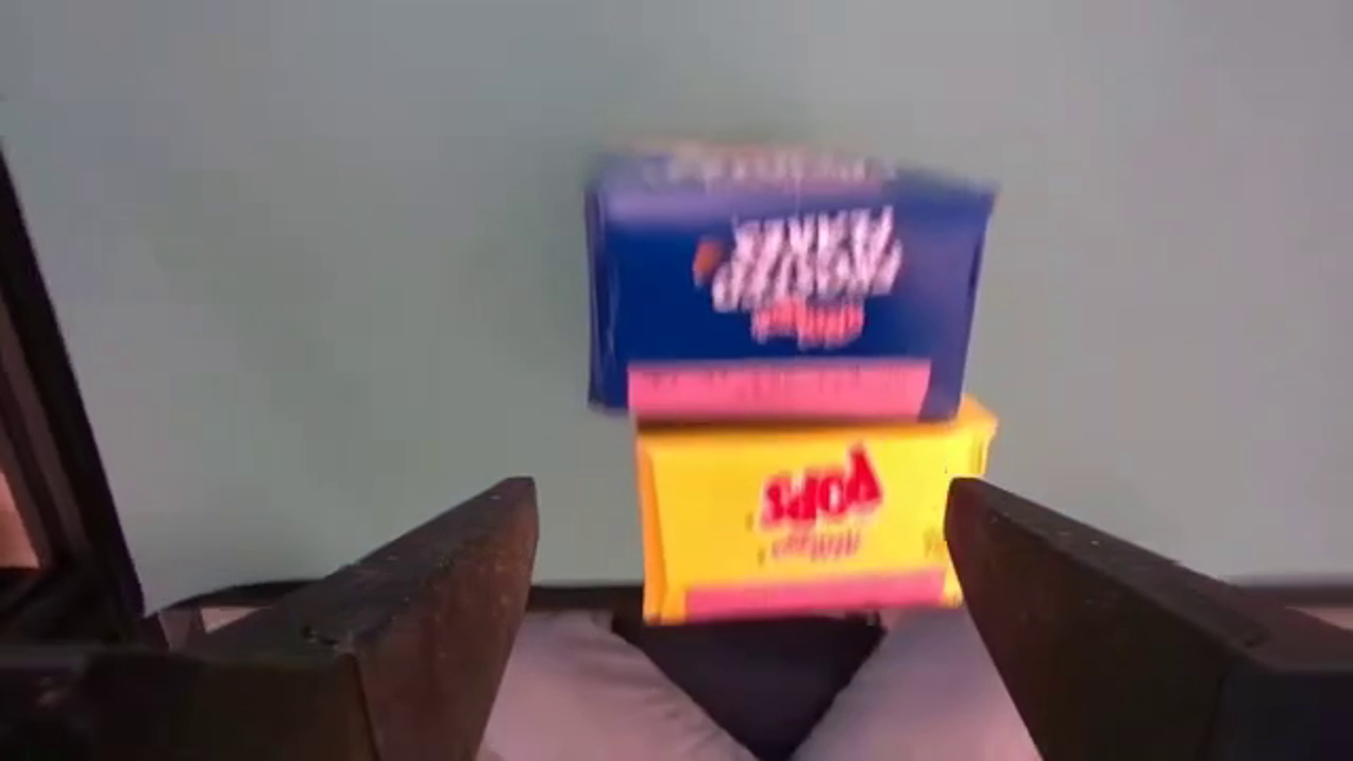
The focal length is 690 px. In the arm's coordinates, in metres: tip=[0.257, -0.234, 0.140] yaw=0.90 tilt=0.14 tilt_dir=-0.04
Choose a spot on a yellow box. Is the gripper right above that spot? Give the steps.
Yellow box: at (814, 510)
Spot straight below the gripper: (718, 404)
Gap right in the image ~ 0.020 m
Gap up in the image ~ -0.021 m
Image right, in the arm's axes = (cos(yaw), sin(yaw)) = (cos(0.90), sin(0.90)) = (0.622, 0.783)
Image up, in the arm's axes = (-sin(yaw), cos(yaw)) = (-0.783, 0.622)
Move = gap right * image right + gap up * image up = 0.020 * (0.622, 0.783) + (-0.021) * (-0.783, 0.622) = (0.029, 0.003) m
Target = tip + move = (0.257, -0.234) + (0.029, 0.003) = (0.286, -0.231) m
Distance to move = sqrt(0.029**2 + 0.003**2) = 0.029 m
Lined up (within 0.02 m)? 0.029 >= 0.02, so no
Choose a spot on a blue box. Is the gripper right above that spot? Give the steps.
Blue box: at (787, 280)
Spot straight below the gripper: (718, 404)
Gap right in the image ~ 0.014 m
Gap up in the image ~ 0.026 m
Image right, in the arm's axes = (cos(yaw), sin(yaw)) = (cos(0.90), sin(0.90)) = (0.622, 0.783)
Image up, in the arm's axes = (-sin(yaw), cos(yaw)) = (-0.783, 0.622)
Move = gap right * image right + gap up * image up = 0.014 * (0.622, 0.783) + 0.026 * (-0.783, 0.622) = (-0.012, 0.027) m
Target = tip + move = (0.257, -0.234) + (-0.012, 0.027) = (0.245, -0.207) m
Distance to move = sqrt((-0.012)**2 + 0.027**2) = 0.030 m
Lined up (within 0.02 m)? 0.030 >= 0.02, so no
